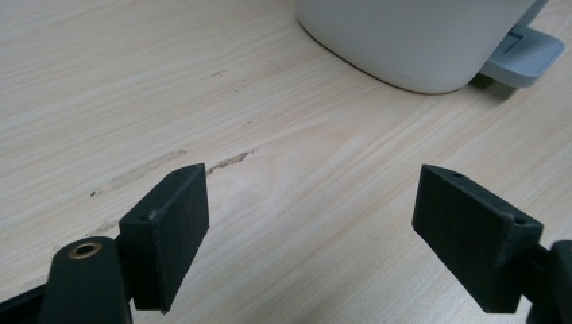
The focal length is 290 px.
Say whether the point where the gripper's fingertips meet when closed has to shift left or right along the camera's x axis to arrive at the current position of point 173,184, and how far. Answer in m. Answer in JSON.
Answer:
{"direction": "left", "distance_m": 0.041}

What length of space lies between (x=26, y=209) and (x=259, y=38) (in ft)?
0.68

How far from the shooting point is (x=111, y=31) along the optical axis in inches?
10.21

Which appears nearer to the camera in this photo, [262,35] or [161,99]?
[161,99]

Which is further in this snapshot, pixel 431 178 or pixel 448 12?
pixel 448 12

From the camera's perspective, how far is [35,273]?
0.459ft

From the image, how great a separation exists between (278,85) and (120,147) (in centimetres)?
11.8

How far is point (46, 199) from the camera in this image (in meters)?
0.16

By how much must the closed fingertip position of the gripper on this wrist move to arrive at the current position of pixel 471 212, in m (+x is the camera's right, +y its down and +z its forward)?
(0.038, 0.006, -0.039)

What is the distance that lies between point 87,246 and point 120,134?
0.15 m

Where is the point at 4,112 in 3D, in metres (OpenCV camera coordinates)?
(-0.193, -0.034, 0.199)

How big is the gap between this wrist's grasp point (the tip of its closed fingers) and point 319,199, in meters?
0.06

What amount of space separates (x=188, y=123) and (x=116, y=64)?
0.306ft

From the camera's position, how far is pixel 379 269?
148 mm

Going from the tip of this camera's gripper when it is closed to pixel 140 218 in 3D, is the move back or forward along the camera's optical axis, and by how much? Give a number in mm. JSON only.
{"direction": "back", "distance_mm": 47}

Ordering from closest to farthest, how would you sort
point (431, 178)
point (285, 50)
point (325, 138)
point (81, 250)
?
point (81, 250) < point (431, 178) < point (325, 138) < point (285, 50)

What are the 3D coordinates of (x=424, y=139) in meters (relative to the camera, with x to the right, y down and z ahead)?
(0.095, -0.015, 0.200)

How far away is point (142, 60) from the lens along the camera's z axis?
0.24 m

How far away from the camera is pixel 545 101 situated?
0.23m

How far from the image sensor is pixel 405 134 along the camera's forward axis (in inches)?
7.97

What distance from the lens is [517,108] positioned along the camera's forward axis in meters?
0.22

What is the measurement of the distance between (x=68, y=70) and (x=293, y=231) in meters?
0.22

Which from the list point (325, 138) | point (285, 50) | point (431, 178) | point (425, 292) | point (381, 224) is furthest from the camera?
point (285, 50)

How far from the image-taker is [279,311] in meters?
0.14

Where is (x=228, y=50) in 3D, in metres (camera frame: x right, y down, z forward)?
(-0.049, -0.095, 0.249)

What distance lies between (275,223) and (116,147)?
0.11m

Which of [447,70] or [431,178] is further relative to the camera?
[447,70]
